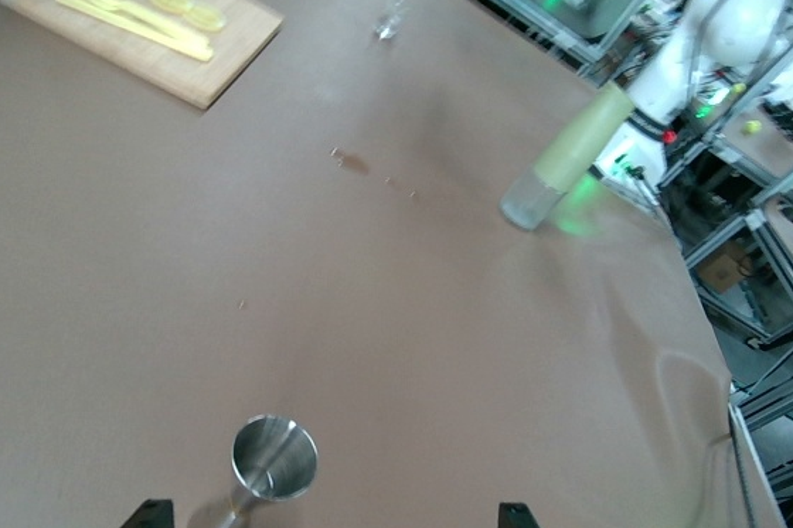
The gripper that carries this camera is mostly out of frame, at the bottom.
Which way is the jigger from the gripper, left or right? Left, as far as I can tell.
Estimate how much forward motion is left before the fingertips draw level with the jigger. Roughly 15.0 centimetres.
